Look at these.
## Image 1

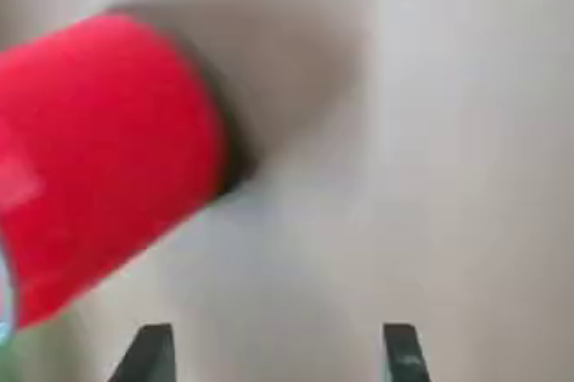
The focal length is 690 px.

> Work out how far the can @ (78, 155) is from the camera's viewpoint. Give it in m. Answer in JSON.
{"answer_m": 0.430}
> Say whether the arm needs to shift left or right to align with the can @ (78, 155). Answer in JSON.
{"answer": "left"}
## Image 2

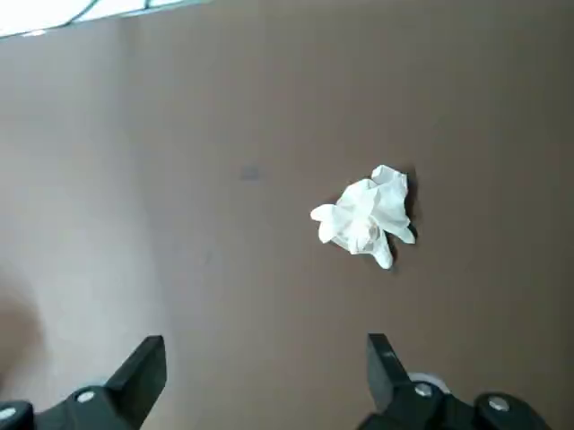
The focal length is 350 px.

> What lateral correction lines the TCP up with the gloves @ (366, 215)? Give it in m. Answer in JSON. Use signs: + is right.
{"right_m": 0.123}
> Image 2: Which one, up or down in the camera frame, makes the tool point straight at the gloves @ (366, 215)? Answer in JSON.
{"answer": "up"}
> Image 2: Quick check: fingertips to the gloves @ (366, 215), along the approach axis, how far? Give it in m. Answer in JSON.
{"answer_m": 0.357}
